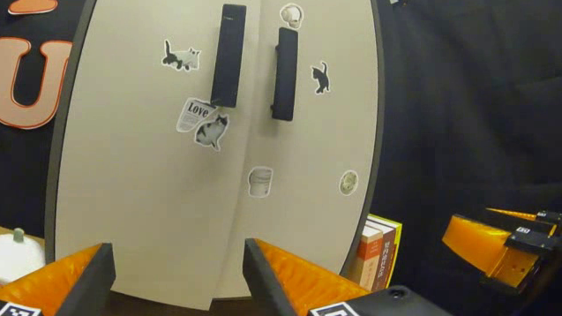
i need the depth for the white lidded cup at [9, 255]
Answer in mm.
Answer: Roughly 269 millimetres
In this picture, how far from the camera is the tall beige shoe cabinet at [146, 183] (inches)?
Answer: Roughly 12.1 inches
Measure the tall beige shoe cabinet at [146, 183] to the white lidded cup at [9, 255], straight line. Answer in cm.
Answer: Roughly 29.7 centimetres
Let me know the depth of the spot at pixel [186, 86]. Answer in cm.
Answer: Roughly 30.6 centimetres
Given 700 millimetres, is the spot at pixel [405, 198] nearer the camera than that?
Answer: No
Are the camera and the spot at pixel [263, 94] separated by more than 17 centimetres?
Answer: Yes
